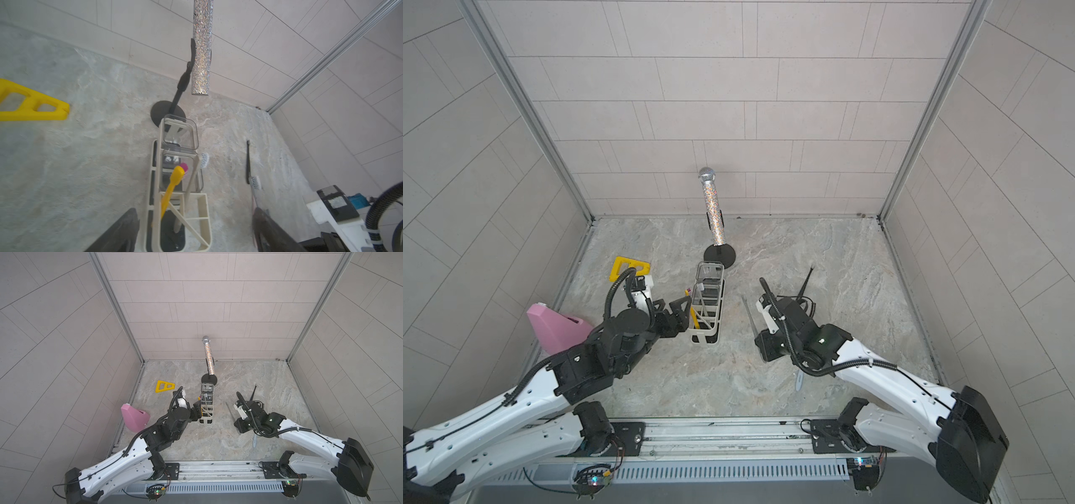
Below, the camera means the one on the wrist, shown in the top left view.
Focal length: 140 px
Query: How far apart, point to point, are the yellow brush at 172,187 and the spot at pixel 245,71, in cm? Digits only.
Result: 60.1
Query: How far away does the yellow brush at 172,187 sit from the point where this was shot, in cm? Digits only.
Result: 17.8
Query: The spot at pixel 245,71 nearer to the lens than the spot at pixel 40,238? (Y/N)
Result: N.
